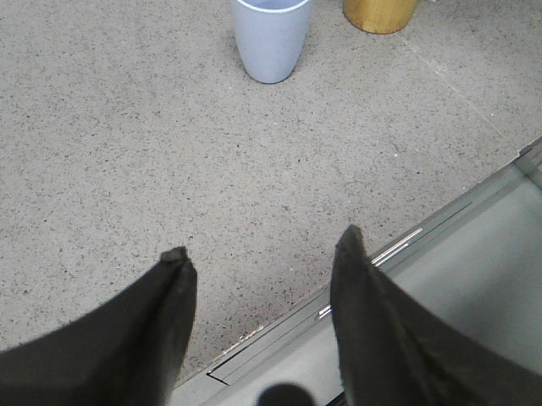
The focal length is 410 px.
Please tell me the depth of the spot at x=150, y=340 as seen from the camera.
approx. 3.3 in
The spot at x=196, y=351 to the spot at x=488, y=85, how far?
approx. 15.8 in
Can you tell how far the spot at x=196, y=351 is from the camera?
approx. 12.7 in
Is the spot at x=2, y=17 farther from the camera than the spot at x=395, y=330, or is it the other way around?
the spot at x=2, y=17
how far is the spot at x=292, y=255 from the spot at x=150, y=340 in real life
approx. 11.2 in
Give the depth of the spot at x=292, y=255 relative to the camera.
approx. 14.2 in
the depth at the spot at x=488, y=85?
approx. 17.9 in
